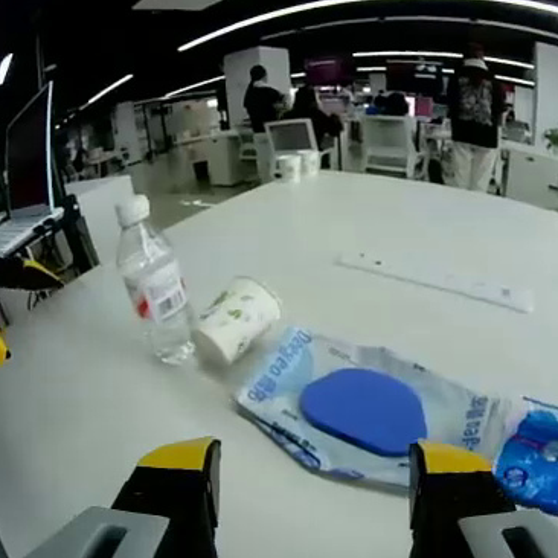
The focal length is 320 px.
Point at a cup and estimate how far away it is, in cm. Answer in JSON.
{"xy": [237, 319], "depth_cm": 30.4}
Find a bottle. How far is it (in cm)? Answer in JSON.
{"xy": [153, 285], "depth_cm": 26.9}
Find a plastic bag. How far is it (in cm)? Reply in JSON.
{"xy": [284, 386], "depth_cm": 28.1}
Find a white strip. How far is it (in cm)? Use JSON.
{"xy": [433, 281], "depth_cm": 43.2}
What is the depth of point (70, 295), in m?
0.474
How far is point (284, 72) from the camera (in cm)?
457.1
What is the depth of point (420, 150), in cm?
263.5
